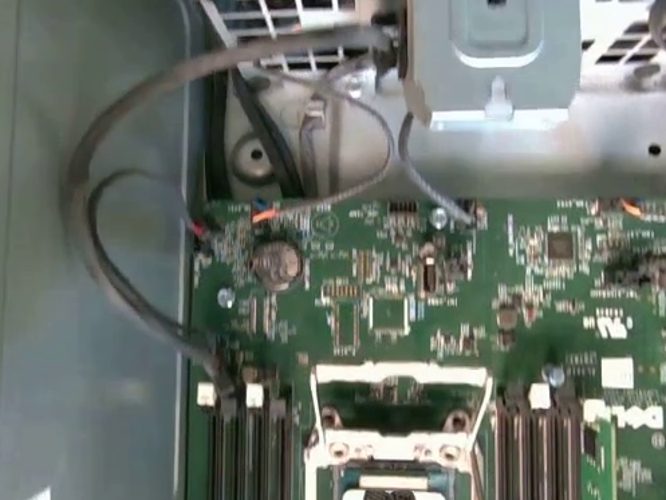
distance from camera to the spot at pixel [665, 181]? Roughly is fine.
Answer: The camera's distance to the spot at pixel [665, 181] comes out to 0.25 meters.
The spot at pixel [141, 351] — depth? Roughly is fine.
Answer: From the viewpoint of this photo, the spot at pixel [141, 351] is 0.19 meters away.
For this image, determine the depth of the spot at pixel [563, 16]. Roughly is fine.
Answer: The spot at pixel [563, 16] appears at a camera distance of 0.16 meters.
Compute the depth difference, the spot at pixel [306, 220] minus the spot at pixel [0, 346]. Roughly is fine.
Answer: Along the optical axis, the spot at pixel [306, 220] is offset behind the spot at pixel [0, 346] by 0.12 meters.
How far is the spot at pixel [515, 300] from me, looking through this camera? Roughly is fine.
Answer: The distance between the lens and the spot at pixel [515, 300] is 0.23 meters.
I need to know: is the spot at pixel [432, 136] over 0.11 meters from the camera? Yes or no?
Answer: Yes
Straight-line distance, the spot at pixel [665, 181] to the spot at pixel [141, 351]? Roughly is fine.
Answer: The spot at pixel [141, 351] lies at a distance from the spot at pixel [665, 181] of about 0.24 meters.
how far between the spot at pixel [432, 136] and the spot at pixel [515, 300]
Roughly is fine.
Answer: Taking depth into account, the spot at pixel [432, 136] and the spot at pixel [515, 300] are 0.09 meters apart.
